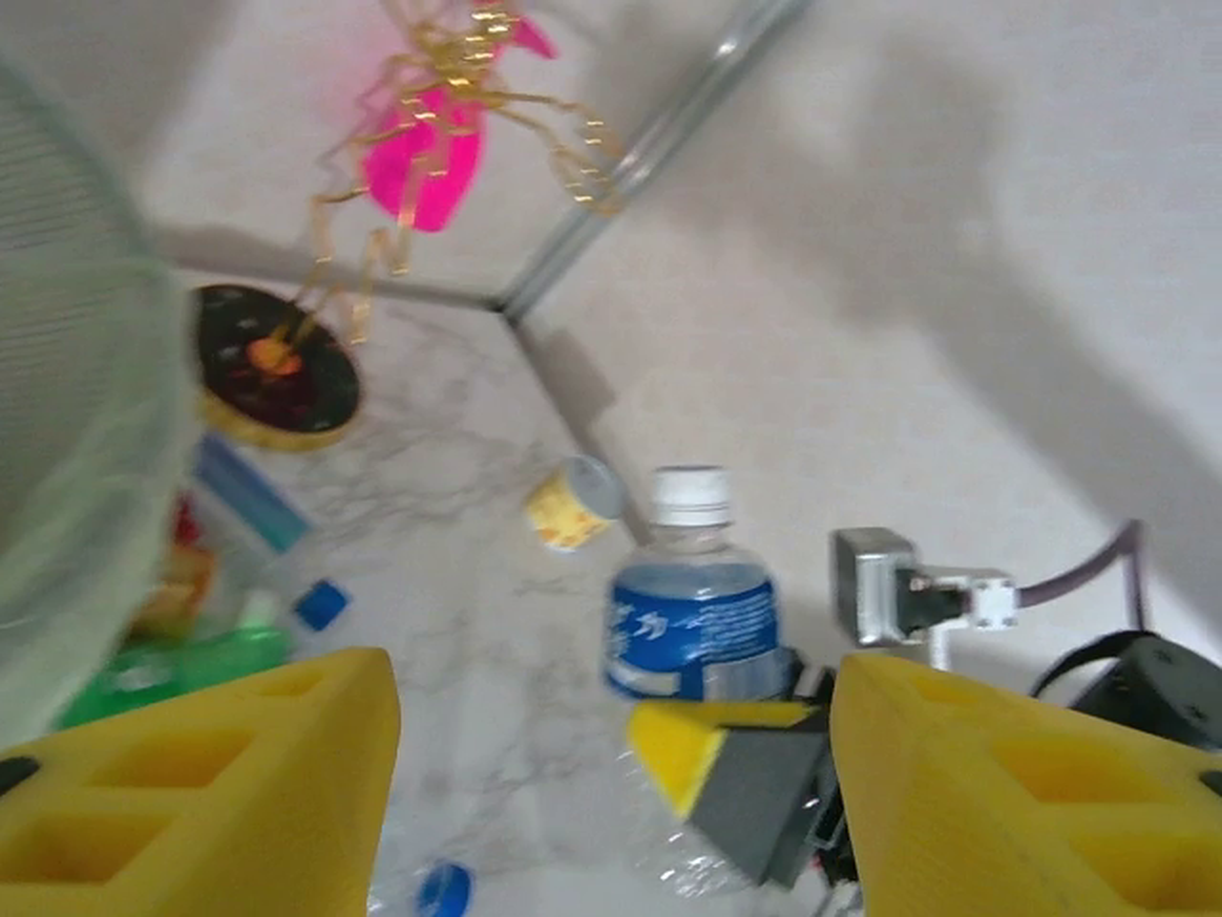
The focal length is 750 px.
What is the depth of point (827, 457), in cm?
75.1
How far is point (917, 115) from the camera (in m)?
0.68
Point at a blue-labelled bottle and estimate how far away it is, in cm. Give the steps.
Position in the image: (694, 635)
Endpoints: (695, 467), (695, 700)
Apparent span = 700 - 467 = 233 px
Actual span ≈ 8.6 cm
Distance = focal length * actual span / apparent span = 750 * 8.6 / 233 = 27.7 cm
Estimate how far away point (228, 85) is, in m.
0.52
